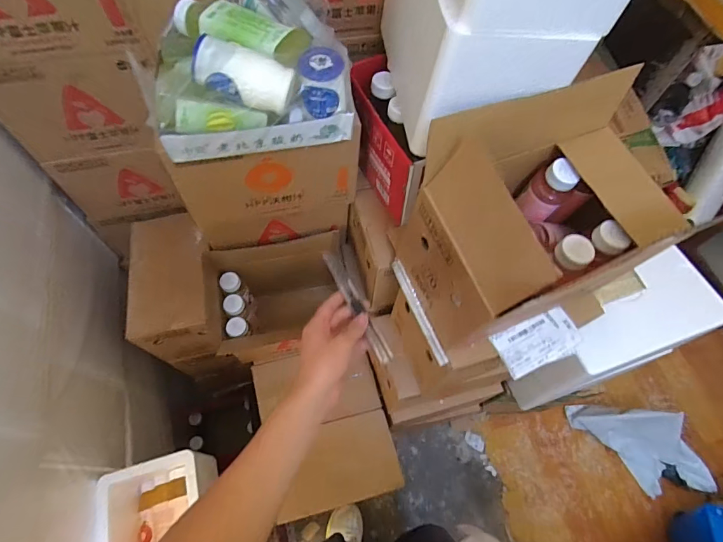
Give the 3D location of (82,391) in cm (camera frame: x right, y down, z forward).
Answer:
(-49.6, 21.4, 71.4)

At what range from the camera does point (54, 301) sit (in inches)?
26.98

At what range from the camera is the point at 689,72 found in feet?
3.448

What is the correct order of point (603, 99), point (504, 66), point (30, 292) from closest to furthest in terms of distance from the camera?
point (504, 66) < point (603, 99) < point (30, 292)

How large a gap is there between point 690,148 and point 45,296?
1930 mm

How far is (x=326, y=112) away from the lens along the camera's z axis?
48.0 centimetres

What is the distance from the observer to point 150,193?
33.27 inches

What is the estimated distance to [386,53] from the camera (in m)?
0.601

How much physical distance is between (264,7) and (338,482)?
0.879m

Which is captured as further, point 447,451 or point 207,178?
point 447,451

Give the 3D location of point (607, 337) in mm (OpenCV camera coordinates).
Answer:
(582, 158, 949)

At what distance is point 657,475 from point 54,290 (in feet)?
5.675

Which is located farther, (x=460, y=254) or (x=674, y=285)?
(x=674, y=285)

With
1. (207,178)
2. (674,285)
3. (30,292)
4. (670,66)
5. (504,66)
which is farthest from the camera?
(670,66)

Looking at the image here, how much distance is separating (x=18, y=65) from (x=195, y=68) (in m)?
0.355

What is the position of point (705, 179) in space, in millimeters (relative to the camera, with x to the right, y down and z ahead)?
(1170, -310, 1367)

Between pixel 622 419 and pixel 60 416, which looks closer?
pixel 60 416

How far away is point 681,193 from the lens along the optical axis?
1387 millimetres

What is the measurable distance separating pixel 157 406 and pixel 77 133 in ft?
2.186

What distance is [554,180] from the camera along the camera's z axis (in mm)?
525

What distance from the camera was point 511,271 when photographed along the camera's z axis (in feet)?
1.282

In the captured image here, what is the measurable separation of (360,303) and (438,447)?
101.0 cm

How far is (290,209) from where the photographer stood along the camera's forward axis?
2.264 feet
